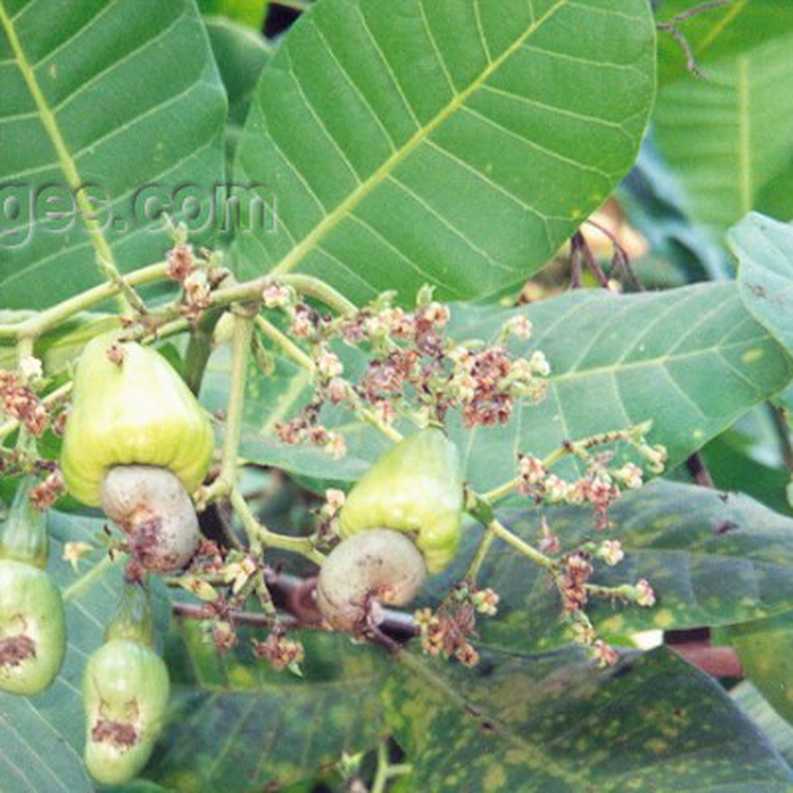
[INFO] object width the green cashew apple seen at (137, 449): 4.1 centimeters
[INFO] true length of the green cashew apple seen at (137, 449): 6.4 centimeters
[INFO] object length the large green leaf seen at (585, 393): 18.1 centimeters
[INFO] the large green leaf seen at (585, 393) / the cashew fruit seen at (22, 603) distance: 21.1 centimeters
